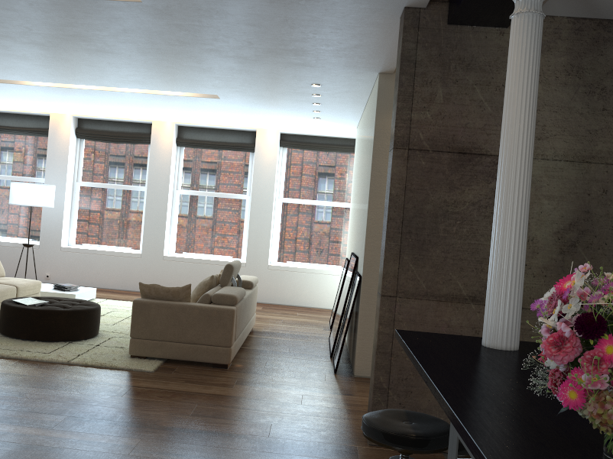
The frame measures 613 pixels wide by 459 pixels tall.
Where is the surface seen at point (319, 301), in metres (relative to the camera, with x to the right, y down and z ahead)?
(0.21, 1.24, 11.71)

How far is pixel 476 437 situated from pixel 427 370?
843 millimetres

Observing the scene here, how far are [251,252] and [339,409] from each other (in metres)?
6.45

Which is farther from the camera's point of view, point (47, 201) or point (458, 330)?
point (47, 201)

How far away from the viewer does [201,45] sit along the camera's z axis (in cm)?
608

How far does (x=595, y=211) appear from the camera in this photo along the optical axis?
4.61 metres

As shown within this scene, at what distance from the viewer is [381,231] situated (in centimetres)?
669

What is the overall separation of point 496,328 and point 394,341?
1.33m

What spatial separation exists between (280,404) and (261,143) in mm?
6895

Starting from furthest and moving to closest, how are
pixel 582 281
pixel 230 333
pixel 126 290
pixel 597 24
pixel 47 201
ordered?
pixel 126 290
pixel 47 201
pixel 230 333
pixel 597 24
pixel 582 281

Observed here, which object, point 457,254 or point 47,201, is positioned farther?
point 47,201

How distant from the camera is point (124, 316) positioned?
893cm

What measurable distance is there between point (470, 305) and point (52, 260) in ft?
29.8

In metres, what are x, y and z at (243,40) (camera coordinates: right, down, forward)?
(-0.54, -1.63, 5.79)

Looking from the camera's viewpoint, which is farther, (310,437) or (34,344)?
(34,344)

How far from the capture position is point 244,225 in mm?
12052

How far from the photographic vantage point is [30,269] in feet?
38.7

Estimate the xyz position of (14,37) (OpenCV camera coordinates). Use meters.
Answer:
(-2.78, -1.83, 6.30)

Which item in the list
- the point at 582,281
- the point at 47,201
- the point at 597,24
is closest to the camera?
the point at 582,281

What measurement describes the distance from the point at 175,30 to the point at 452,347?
12.1 ft

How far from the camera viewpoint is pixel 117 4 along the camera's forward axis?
5029 millimetres

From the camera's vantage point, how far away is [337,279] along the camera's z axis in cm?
1170

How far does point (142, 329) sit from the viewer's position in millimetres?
6513
